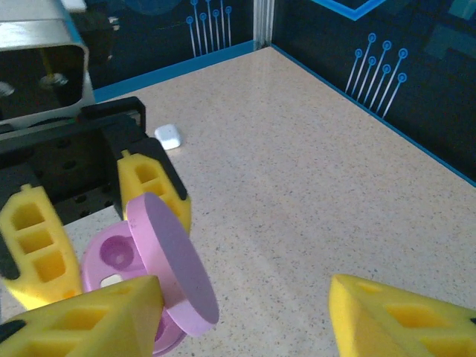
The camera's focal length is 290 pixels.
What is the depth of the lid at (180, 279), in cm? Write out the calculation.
True size ≈ 5.6 cm
Edge pixels: (139, 196), (206, 330)
Size in the image = √((206 - 139)² + (330 - 196)²) = 150 px
Distance from the camera = focal length · true size / size in the image = 290 · 5.6 / 150 = 10.8 cm
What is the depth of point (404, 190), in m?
0.483
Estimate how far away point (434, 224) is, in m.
0.441
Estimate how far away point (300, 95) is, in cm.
65.6
